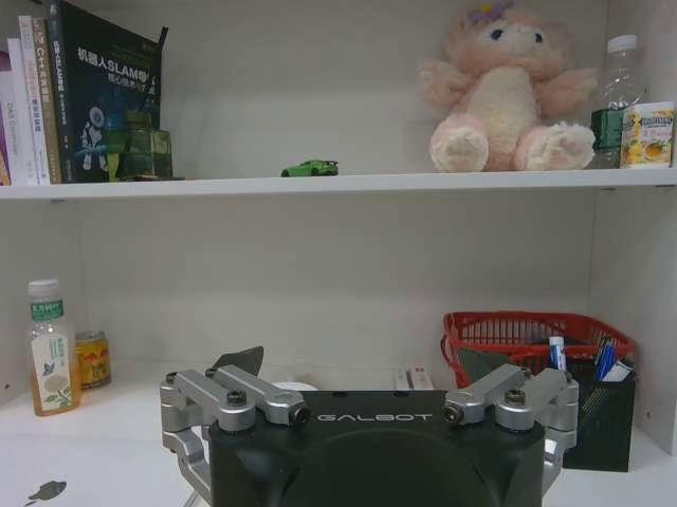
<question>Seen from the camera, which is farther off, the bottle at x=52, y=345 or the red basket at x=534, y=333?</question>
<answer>Looks like the red basket.</answer>
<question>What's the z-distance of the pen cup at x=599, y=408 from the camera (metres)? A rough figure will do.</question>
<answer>About 0.47 m from the camera.</answer>
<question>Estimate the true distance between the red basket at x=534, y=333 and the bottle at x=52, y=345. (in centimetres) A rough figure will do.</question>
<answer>I'd say 78 cm.</answer>
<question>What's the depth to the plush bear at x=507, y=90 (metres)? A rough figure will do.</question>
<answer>I'd estimate 0.57 m.</answer>
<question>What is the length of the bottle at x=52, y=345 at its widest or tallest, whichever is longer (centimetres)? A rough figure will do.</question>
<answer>21 cm.</answer>
